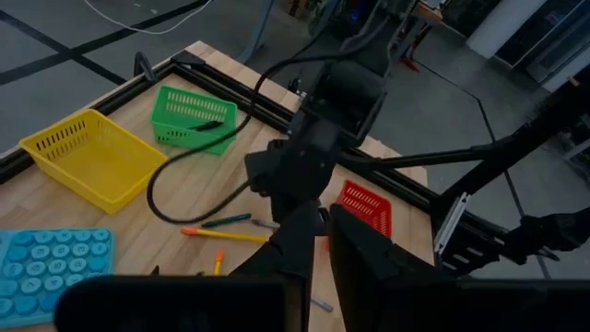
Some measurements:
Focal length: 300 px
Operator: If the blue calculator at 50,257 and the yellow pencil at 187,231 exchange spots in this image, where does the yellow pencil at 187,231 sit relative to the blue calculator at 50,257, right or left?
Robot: Left.
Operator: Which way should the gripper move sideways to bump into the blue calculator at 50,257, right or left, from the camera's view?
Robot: Left.
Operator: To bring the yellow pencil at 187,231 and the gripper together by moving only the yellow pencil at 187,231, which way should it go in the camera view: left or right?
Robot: Right.
